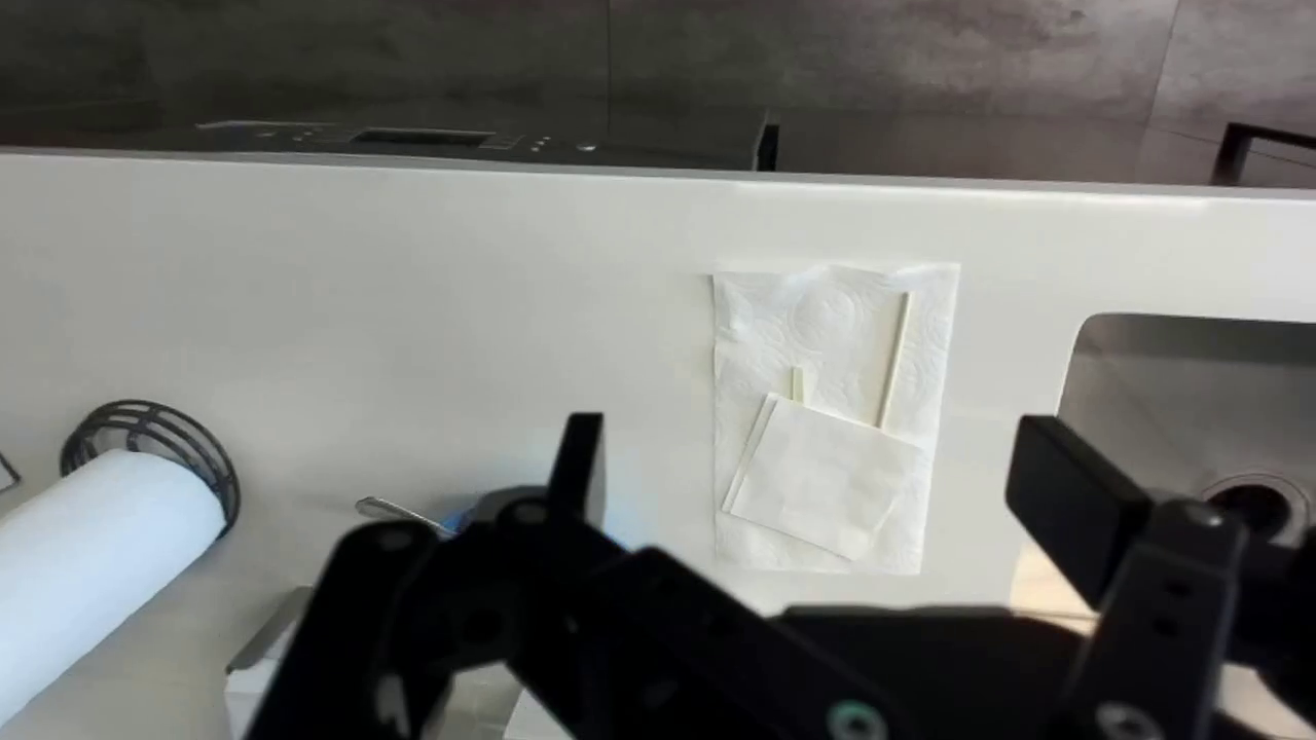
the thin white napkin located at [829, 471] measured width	5 in
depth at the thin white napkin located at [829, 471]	24 in
